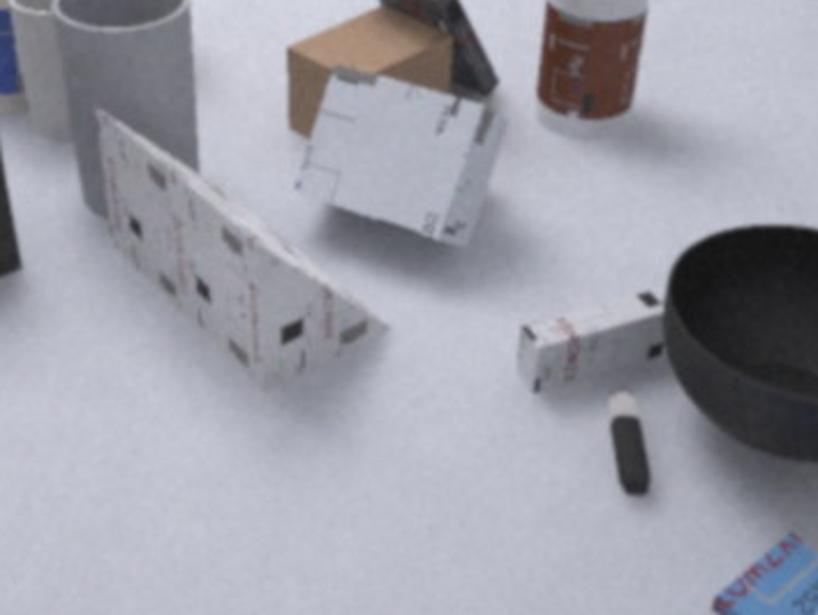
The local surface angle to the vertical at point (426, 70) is 0°.
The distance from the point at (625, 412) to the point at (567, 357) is 4cm.
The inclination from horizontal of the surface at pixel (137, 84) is 89°.
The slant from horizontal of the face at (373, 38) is 0°.
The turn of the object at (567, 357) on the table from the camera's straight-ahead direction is 64°.
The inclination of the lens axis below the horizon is 39°.
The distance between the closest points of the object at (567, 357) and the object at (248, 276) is 7cm.
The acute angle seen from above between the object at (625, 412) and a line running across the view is 89°.
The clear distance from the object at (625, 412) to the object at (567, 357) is 2cm.
